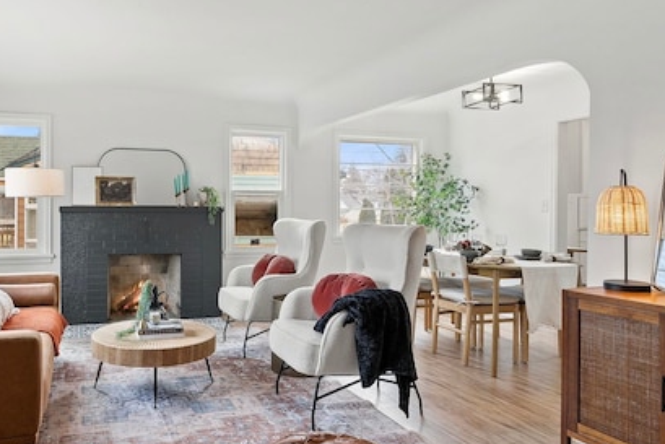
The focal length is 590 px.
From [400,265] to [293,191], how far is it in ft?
11.3

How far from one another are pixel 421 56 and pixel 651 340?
109 inches

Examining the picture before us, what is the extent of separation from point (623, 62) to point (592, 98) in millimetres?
245

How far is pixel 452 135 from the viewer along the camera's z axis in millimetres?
7644

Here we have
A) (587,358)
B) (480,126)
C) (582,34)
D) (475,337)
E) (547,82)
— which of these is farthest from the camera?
(480,126)

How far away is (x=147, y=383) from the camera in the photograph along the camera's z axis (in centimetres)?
390

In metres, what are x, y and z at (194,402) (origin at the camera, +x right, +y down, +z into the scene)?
(-0.84, 1.09, 3.54)

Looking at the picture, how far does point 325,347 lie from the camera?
319cm

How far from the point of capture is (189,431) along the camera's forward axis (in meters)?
3.08

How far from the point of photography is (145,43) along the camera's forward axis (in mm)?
4439

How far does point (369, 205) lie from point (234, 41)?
3.18m

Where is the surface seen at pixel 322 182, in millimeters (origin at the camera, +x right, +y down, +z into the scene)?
(-127, -470, 7077)

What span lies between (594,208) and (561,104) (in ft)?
10.2

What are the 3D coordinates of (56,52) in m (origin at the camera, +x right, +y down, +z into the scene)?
(-2.26, -1.38, 4.67)

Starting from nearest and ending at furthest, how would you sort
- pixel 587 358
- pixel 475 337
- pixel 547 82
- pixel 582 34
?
pixel 587 358 < pixel 582 34 < pixel 475 337 < pixel 547 82

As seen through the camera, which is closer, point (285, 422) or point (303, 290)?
point (285, 422)

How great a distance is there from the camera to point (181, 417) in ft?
10.8

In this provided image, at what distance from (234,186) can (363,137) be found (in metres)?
1.74

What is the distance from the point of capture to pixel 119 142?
6.15m

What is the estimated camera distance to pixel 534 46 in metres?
3.49

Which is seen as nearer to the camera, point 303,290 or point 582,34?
point 582,34

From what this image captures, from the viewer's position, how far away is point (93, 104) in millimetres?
6031

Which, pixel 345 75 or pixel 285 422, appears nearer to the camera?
pixel 285 422
